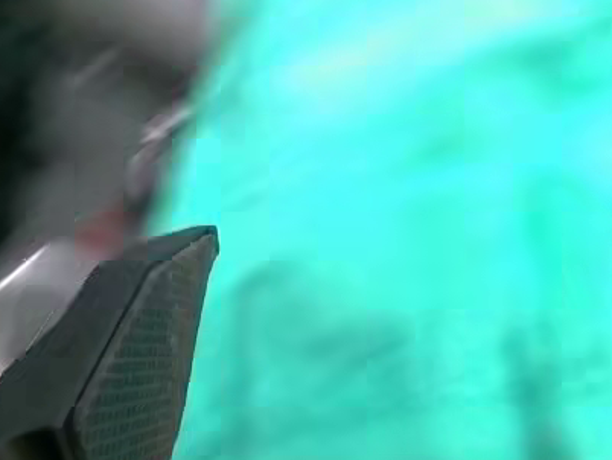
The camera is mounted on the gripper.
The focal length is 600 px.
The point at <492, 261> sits 161 millimeters from the camera.
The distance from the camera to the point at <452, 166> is 176 millimeters.
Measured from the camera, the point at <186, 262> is 91 millimeters away.
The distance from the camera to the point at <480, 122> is 184 millimeters.
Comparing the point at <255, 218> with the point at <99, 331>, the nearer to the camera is the point at <99, 331>.
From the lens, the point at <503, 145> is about 180 millimeters away.
